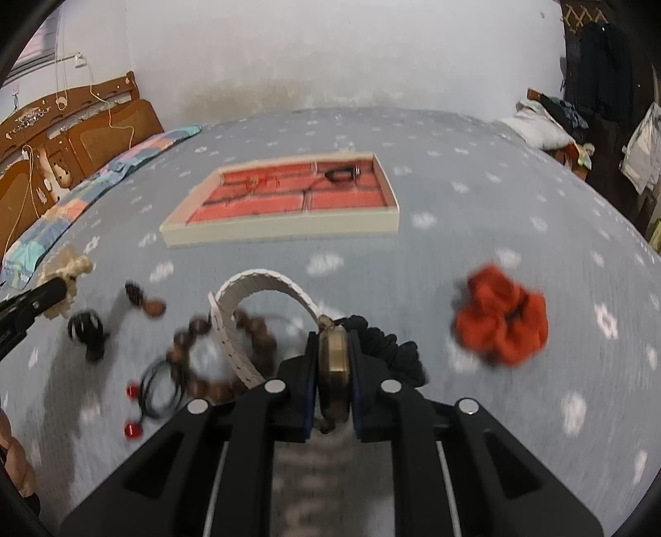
### At what distance from the camera does the spot at pixel <483, 131> appear?
[A] 1482 millimeters
[B] 868 millimeters
[B] 868 millimeters

### What distance separates the spot at pixel <306, 139> from the spot at pixel <476, 98>?
[A] 612 millimeters
[B] 1290 millimeters
[B] 1290 millimeters

### Which is nearest the camera out of the spot at pixel <341, 255> and the spot at pixel <434, 326>?
[A] the spot at pixel <341, 255>
[B] the spot at pixel <434, 326>
[B] the spot at pixel <434, 326>

### In the actual world, the spot at pixel <434, 326> is how far from the spot at pixel <483, 131>?
[A] 724 millimeters
[B] 1130 millimeters
[C] 464 millimeters
[B] 1130 millimeters

### Depth of the spot at pixel <389, 129> from the viewer?
[A] 364 millimeters
[B] 755 millimeters
[B] 755 millimeters

